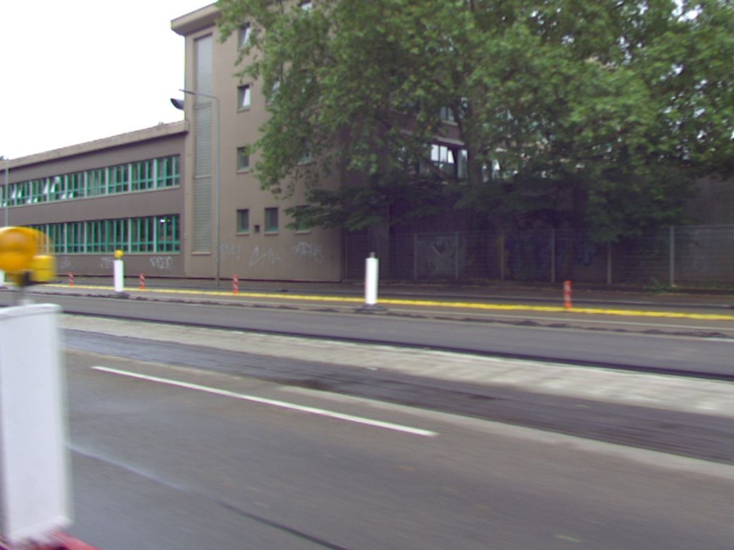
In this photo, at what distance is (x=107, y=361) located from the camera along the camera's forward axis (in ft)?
36.2

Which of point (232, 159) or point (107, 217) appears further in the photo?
point (107, 217)

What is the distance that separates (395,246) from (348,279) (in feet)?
11.1

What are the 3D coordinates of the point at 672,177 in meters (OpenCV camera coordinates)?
(10.71, -3.34, 25.14)

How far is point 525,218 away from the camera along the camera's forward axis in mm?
31215

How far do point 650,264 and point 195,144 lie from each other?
31.5m

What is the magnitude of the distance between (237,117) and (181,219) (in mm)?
8491

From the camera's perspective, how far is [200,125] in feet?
158

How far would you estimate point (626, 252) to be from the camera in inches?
1125

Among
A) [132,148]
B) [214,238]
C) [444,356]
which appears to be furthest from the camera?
[132,148]

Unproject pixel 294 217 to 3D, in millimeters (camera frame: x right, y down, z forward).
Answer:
(-3954, -3100, 41136)

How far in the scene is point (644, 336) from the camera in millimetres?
11596

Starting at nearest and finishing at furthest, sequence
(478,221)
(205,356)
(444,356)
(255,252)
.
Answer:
(444,356)
(205,356)
(478,221)
(255,252)

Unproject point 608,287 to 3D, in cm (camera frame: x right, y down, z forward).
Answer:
(959, 49, 2874)

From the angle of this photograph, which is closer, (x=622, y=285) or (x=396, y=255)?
(x=622, y=285)

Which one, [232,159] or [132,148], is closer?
[232,159]

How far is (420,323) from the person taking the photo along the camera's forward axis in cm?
1449

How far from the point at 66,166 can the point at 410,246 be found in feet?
119

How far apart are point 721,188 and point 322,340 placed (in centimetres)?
2293

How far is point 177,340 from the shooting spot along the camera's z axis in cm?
1387

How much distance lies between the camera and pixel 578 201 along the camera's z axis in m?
32.0

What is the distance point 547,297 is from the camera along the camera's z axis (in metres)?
27.0

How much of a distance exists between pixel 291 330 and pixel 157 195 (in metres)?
40.0
